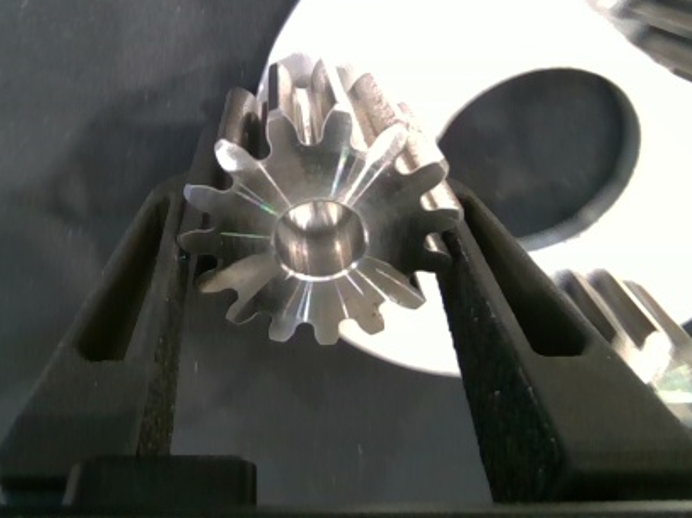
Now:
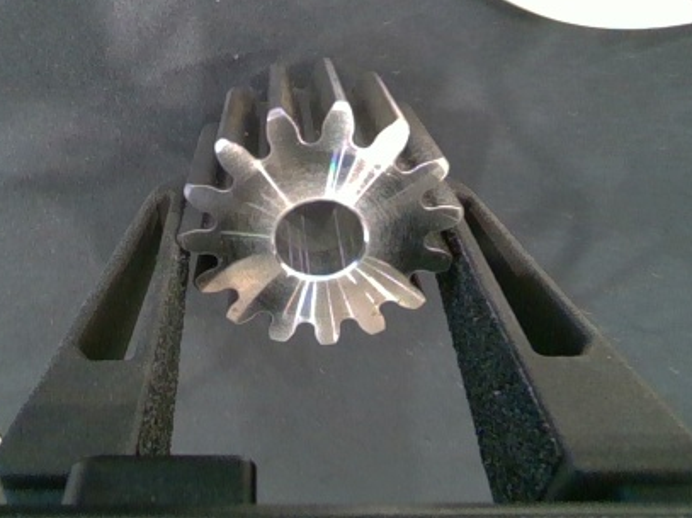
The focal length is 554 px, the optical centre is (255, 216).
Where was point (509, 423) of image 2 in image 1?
on the gripper
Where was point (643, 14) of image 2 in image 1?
hidden
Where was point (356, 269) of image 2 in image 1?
moved
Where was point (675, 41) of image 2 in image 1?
hidden
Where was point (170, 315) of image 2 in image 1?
on the gripper
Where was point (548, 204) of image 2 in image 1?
[436, 457]
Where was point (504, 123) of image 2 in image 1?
[397, 409]
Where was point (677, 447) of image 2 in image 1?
on the gripper
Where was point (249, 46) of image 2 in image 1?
[206, 360]
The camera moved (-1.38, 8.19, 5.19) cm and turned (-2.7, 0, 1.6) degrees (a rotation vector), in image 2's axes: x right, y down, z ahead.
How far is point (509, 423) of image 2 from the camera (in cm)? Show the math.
In image 1: it moves with the camera, so can't triangulate
Depth ≈ 7.9 cm
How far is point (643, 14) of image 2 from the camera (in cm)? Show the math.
In image 1: hidden, so can't triangulate
Depth ≈ 12.1 cm
